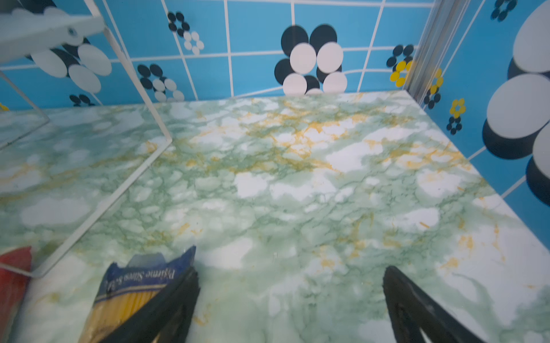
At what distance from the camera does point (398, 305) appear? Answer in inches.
It's roughly 3.3 in from the lens.
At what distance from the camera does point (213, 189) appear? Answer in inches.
It's roughly 10.0 in from the lens.
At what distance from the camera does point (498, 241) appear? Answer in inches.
It's roughly 7.8 in from the lens.
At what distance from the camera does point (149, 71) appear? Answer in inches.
It's roughly 16.0 in from the lens.
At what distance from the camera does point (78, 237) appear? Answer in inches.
It's roughly 8.4 in from the lens.
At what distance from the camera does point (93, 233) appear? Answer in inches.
It's roughly 8.6 in from the lens.
